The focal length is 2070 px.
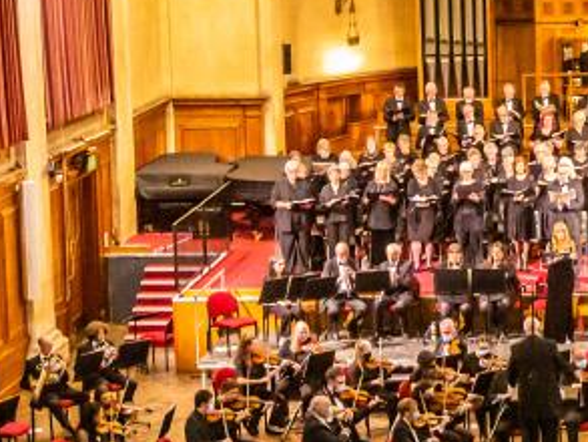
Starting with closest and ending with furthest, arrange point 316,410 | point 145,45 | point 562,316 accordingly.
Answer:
point 316,410, point 562,316, point 145,45

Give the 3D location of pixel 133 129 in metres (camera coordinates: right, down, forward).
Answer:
(-2.15, -1.24, 28.48)

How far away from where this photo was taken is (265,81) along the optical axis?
1205 inches

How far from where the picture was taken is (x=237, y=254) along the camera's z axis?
26.5 m

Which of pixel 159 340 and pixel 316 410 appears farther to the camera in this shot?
pixel 159 340

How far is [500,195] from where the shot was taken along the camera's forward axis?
77.4 feet

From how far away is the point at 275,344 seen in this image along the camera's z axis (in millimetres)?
21248

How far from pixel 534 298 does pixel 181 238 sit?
6.40 m

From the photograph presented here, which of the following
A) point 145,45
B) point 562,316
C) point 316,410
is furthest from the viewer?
point 145,45

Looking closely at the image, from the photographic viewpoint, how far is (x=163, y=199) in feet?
91.0

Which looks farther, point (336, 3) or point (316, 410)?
point (336, 3)

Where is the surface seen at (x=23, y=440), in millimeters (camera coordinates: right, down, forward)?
(-2727, 2228, 21735)

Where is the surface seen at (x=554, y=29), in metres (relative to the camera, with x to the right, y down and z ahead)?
(4.06, -3.00, 32.11)

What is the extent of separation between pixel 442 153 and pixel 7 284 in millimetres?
5761

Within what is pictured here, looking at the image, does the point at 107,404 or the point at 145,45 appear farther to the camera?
the point at 145,45

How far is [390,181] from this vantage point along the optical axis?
23.6 metres

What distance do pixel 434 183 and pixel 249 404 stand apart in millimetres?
5419

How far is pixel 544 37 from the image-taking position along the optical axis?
106 feet

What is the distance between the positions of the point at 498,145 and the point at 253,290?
4187 millimetres

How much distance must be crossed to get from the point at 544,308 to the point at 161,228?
7.08 meters

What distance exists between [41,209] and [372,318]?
4.05 m

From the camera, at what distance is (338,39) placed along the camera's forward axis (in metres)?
32.8

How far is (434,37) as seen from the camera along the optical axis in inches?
1273
